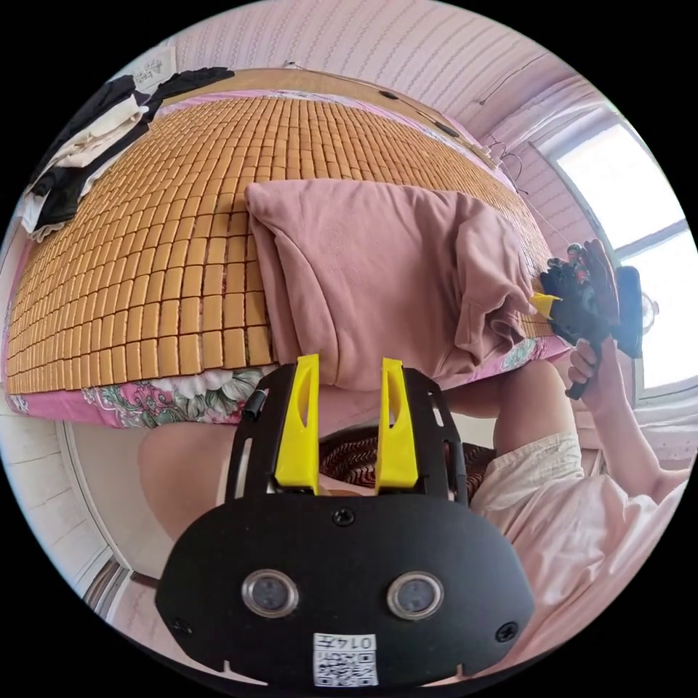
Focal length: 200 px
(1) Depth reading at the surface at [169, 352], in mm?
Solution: 147 mm
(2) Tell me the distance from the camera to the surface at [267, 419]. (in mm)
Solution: 78 mm
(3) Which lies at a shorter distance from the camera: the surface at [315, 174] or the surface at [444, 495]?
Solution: the surface at [444, 495]
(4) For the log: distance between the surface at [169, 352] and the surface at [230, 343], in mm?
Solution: 64 mm
